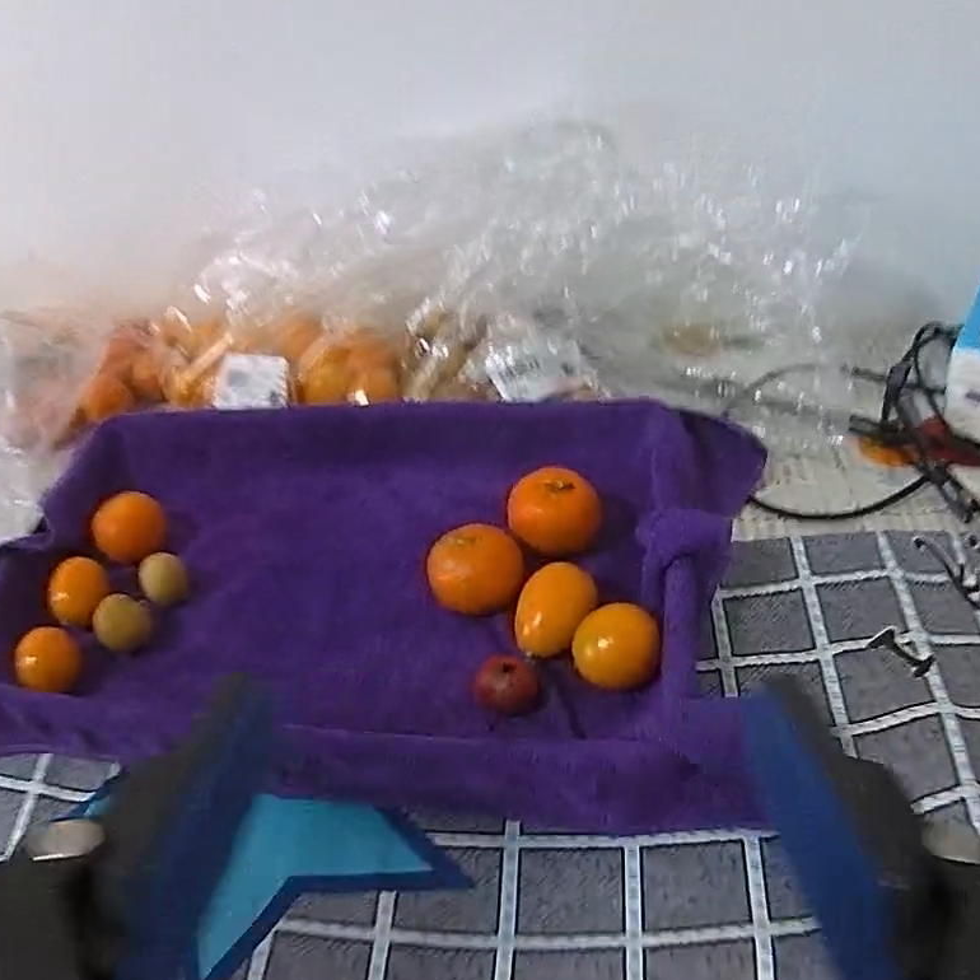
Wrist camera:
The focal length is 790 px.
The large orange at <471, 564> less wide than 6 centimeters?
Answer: Yes
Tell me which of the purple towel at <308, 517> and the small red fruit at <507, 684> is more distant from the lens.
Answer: The purple towel
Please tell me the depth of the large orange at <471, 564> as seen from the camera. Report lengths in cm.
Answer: 32.9 centimeters
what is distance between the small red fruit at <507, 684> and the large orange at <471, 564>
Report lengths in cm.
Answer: 5.9 centimeters
